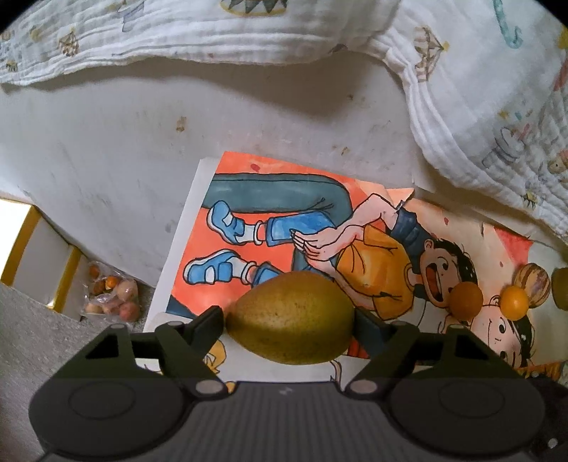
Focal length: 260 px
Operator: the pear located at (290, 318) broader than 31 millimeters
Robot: Yes.
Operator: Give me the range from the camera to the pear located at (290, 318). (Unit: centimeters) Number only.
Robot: 13.1
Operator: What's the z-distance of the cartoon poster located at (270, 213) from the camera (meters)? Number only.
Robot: 0.203
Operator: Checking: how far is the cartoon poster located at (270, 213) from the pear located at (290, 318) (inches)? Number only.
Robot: 3.8
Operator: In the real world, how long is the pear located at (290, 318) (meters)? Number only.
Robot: 0.074
